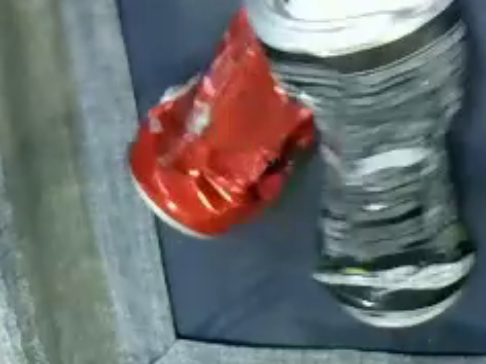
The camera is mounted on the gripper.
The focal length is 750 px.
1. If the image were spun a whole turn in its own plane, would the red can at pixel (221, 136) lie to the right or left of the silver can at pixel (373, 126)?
left
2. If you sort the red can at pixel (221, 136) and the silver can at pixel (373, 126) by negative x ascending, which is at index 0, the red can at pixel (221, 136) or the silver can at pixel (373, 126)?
the silver can
